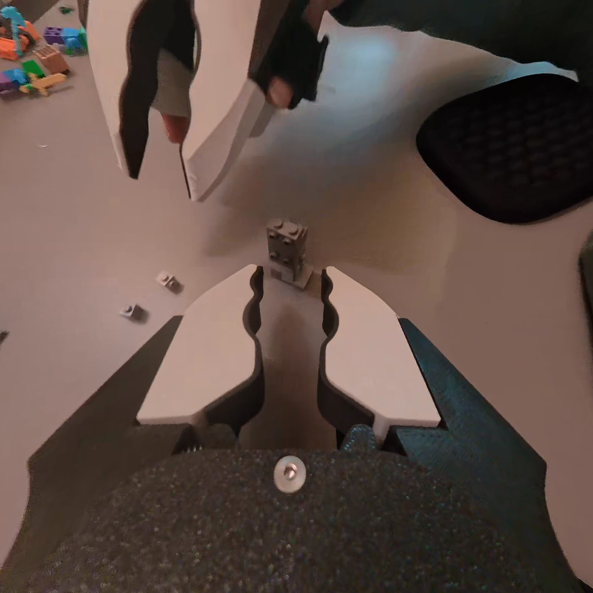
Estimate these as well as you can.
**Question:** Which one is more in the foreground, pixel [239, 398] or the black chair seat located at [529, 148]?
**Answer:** pixel [239, 398]

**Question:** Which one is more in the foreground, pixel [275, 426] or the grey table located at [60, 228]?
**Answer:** pixel [275, 426]

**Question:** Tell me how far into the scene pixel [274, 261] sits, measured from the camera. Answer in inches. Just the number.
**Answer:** 6.1

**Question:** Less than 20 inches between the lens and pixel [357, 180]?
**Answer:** Yep

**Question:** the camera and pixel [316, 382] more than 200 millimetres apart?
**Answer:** Nope

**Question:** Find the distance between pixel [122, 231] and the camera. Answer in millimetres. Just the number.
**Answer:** 186

